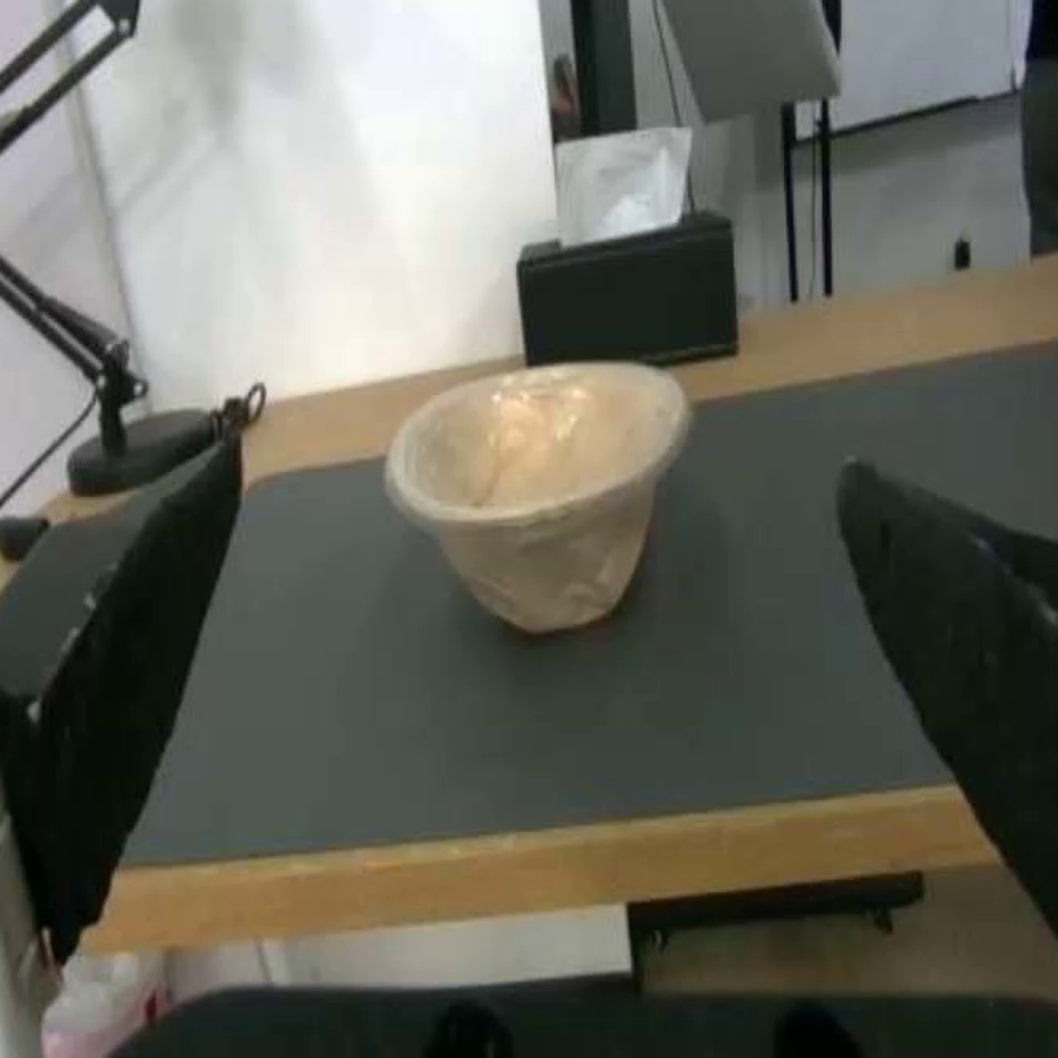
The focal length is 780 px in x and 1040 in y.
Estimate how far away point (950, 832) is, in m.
0.26
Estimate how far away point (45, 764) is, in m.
0.08
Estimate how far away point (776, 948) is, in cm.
122.2
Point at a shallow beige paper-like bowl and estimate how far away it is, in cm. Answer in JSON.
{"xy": [528, 470], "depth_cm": 45.5}
